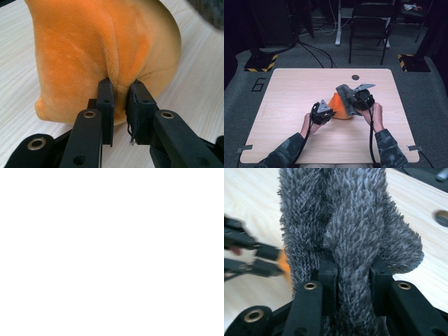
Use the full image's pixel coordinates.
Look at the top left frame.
- From where this photo was taken, how far away is pixel (20, 78)? Use centimeters. Leave out the unit.
= 20.7
- Between pixel (63, 53) and pixel (207, 76), which is further from where the shot was taken?
= pixel (207, 76)
- Please compare the orange cloth located at (105, 45) and pixel (21, 58) and say which is nearer to the camera.
= orange cloth located at (105, 45)
- Guess how far pixel (38, 23) is from the lens. Use centimeters. Leave out the unit.
= 9.2
- The orange cloth located at (105, 45) from pixel (207, 76), distance? Use centimeters. Leave out the unit.
= 16.8
- Pixel (68, 87) — depth? Use centimeters. Leave out the unit.
= 10.1
- Range to pixel (102, 94)? Use centimeters. Leave out the unit.
= 8.2
- Pixel (38, 23) from pixel (20, 78), distance? Use centimeters. Leave out the unit.
= 14.5
